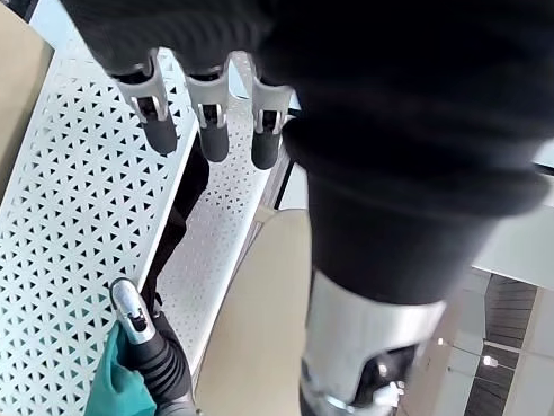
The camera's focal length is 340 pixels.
estimated 3D distance, the surface at [90, 134] to the surface at [372, 219] ... 243 millimetres.
the surface at [199, 242]–the surface at [206, 106] distance ... 312 millimetres.
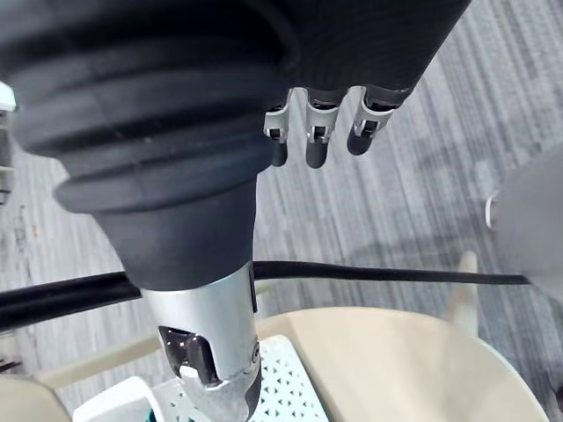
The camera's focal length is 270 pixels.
estimated 3D distance, the surface at [391, 344] to the surface at [453, 20] ... 232 millimetres.
the surface at [516, 98]–the surface at [248, 396] distance ... 687 millimetres.
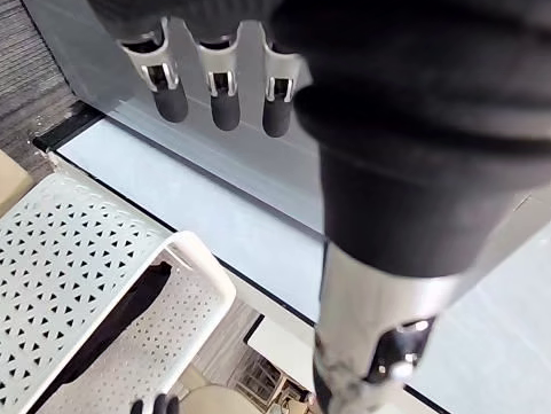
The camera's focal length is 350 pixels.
estimated 3D distance, the surface at [402, 305] to the surface at [323, 350] ... 30 millimetres.
the surface at [548, 267]–the surface at [425, 262] distance ... 625 millimetres.
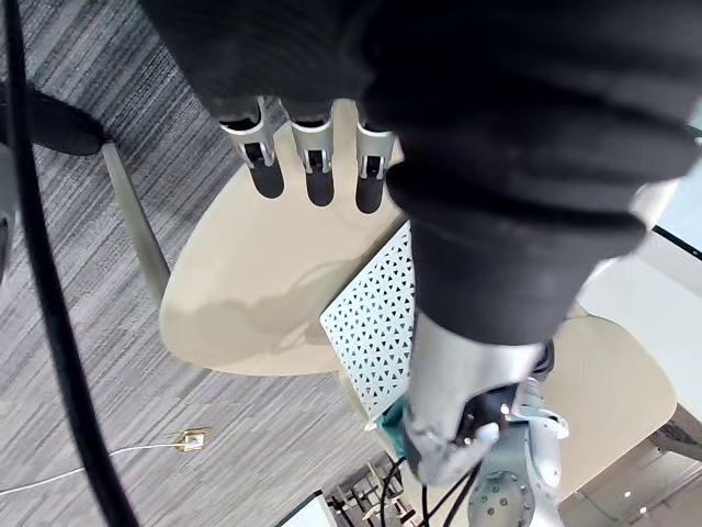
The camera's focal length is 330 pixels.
estimated 3D distance, the surface at [176, 403] to the surface at [546, 66] ... 1235 millimetres.
the surface at [353, 280]–the surface at [491, 178] distance ... 325 millimetres.
